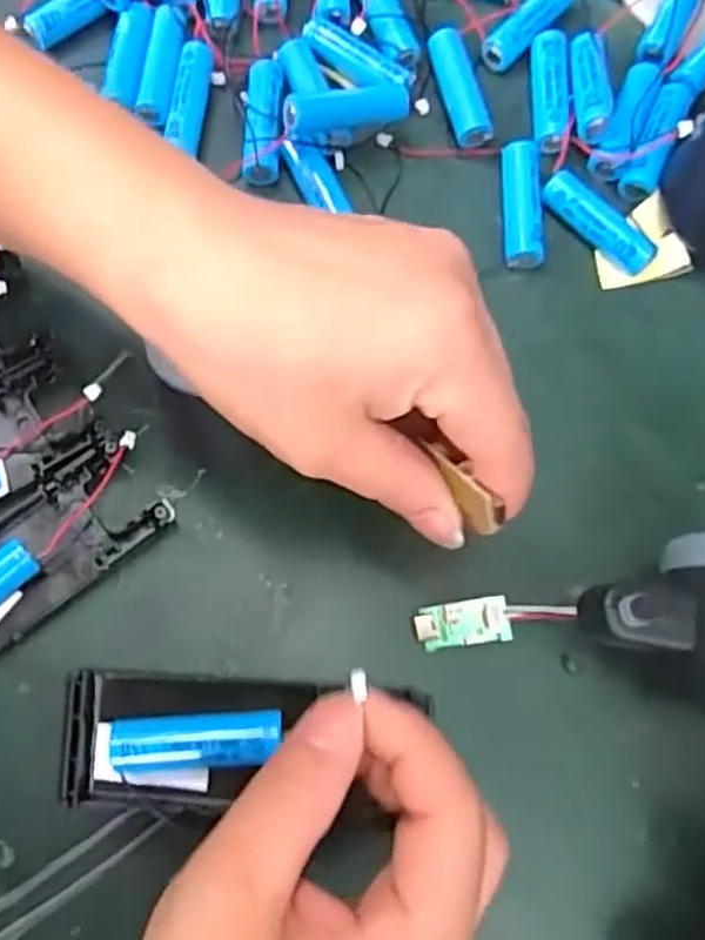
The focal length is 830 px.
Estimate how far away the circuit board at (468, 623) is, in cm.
28.7
